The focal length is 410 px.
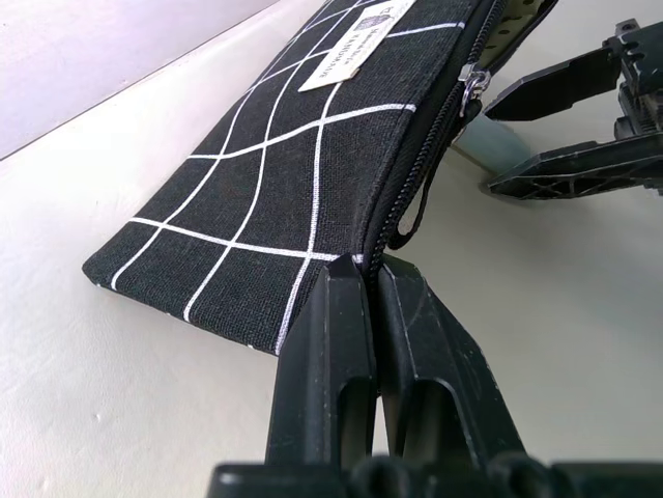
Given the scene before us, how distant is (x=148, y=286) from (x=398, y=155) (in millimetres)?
101

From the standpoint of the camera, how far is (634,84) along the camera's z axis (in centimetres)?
18.4

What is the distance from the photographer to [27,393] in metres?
0.145

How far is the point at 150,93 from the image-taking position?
8.72 inches

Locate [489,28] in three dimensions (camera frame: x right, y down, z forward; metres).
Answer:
(0.048, -0.068, 0.123)

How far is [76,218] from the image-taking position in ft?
0.581

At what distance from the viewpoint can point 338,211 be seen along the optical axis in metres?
0.117

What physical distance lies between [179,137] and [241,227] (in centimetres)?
9.4

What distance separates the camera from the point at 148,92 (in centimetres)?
22.2

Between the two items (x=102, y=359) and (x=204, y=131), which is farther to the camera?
(x=204, y=131)

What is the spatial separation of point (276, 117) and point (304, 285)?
0.277 feet

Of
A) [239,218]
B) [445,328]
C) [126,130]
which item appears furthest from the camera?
[126,130]

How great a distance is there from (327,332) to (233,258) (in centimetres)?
7.8

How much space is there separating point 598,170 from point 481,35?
0.311ft

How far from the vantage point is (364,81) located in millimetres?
137

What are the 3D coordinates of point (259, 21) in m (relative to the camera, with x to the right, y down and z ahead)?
(-0.047, -0.152, 0.268)

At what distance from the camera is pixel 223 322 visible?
0.124 meters

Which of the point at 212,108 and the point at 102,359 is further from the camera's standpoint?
the point at 212,108

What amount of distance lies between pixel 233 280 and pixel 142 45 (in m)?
0.189

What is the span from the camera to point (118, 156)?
0.198 metres

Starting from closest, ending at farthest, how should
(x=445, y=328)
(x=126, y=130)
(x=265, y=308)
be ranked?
(x=445, y=328) → (x=265, y=308) → (x=126, y=130)

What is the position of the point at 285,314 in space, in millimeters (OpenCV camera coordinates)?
(-13, 18, 112)

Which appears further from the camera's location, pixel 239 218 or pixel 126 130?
pixel 126 130
